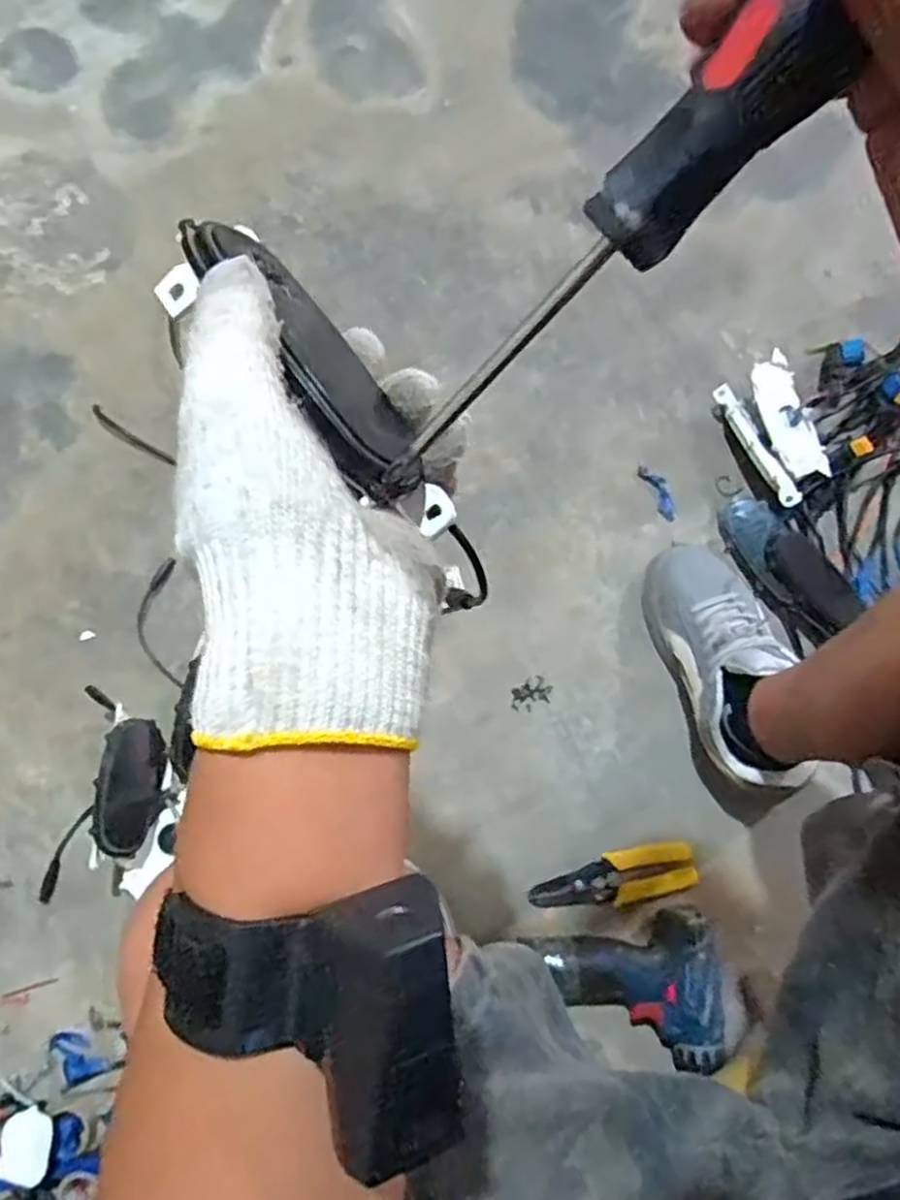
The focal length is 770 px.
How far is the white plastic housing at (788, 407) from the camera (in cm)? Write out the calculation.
Opposite edges: (775, 348), (829, 477)
True size across the line of sight ≈ 14.9 cm
Apparent size = √((829 − 775)² + (477 − 348)²) = 140 px
Depth = focal length × true size / apparent size = 770 × 14.9 / 140 = 82.0 cm
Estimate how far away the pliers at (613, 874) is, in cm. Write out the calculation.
Opposite edges: (528, 900), (696, 862)
True size across the line of sight ≈ 17.2 cm
Apparent size = √((696 − 528)² + (900 − 862)²) = 172 px
Depth = focal length × true size / apparent size = 770 × 17.2 / 172 = 77.0 cm
